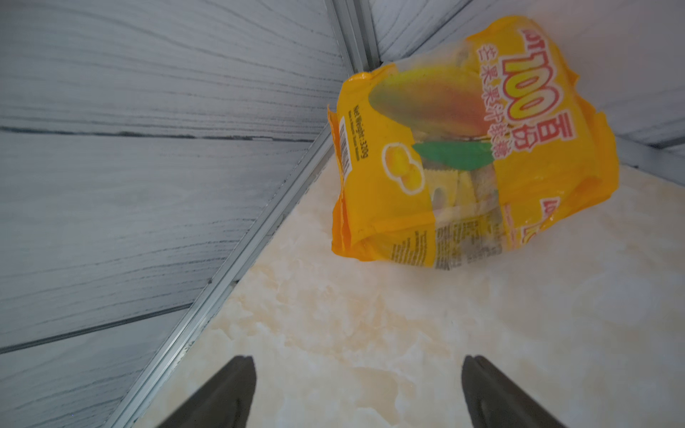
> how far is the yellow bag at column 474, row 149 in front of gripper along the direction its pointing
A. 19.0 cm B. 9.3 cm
B.
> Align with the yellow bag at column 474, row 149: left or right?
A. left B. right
B.
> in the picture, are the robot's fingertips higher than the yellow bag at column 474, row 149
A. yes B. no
B.
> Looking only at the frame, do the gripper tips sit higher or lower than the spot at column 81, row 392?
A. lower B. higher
B.
